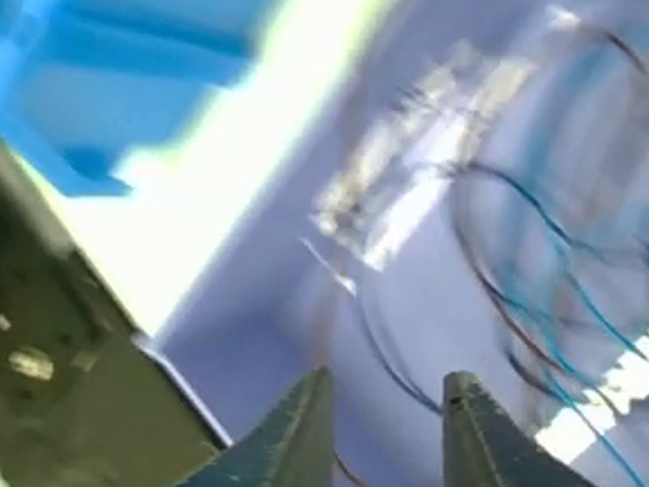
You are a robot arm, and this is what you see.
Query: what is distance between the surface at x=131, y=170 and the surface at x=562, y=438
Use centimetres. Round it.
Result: 22 cm
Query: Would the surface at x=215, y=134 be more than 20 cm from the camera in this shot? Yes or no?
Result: Yes
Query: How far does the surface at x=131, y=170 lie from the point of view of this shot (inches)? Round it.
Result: I'd estimate 16 in.
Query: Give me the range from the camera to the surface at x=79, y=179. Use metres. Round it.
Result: The surface at x=79, y=179 sits about 0.34 m away.
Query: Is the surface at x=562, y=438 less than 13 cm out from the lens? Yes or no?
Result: No
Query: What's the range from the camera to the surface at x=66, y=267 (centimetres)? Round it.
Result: It's roughly 42 cm from the lens.
